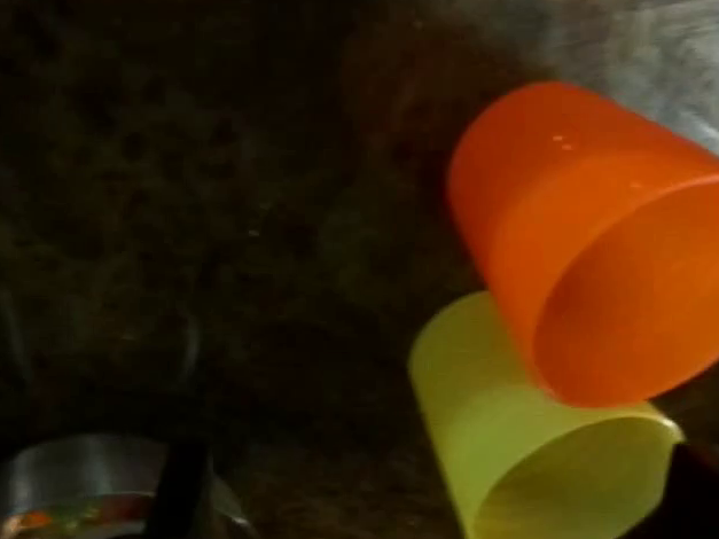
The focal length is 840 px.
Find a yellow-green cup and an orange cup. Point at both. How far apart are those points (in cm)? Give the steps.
Yellow-green cup: pixel (556, 467), depth ≈ 31.2 cm
Orange cup: pixel (632, 240), depth ≈ 27.0 cm
Difference in the image plane ≈ 7.8 cm
Depth difference = 31.2 - 27.0 = 4.2 cm
Distance = √(difference in the image plane² + depth difference²) = √(7.8² + 4.2²) = 8.9 cm
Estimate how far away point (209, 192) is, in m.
0.267
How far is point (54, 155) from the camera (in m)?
0.246
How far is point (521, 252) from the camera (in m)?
0.229
